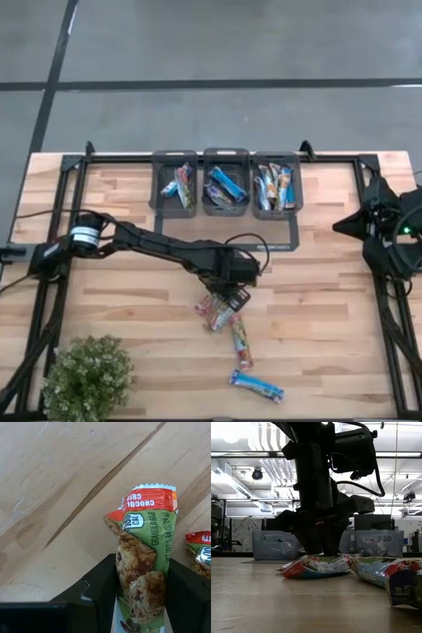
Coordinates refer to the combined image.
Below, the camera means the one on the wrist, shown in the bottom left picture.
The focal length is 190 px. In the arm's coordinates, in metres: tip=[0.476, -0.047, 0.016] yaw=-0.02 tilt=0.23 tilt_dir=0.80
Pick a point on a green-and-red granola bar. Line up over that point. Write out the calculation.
Green-and-red granola bar: at (143, 563)
Where the gripper would land: (138, 562)
Error right in the image ~ -0.004 m
Error up in the image ~ 0.009 m
Image right, in the arm's axes = (cos(yaw), sin(yaw)) = (cos(-0.02), sin(-0.02)) = (1.000, -0.020)
Image up, in the arm's axes = (-sin(yaw), cos(yaw)) = (0.020, 1.000)
Move = error right * image right + error up * image up = -0.004 * (1.000, -0.020) + 0.009 * (0.020, 1.000) = (-0.004, 0.009) m
Target = tip + move = (0.476, -0.047) + (-0.004, 0.009) = (0.472, -0.038) m
Length of the move = sqrt((-0.004)**2 + 0.009**2) = 0.010 m
Lined up to begin with (within 0.02 m)? 0.010 < 0.02, so yes
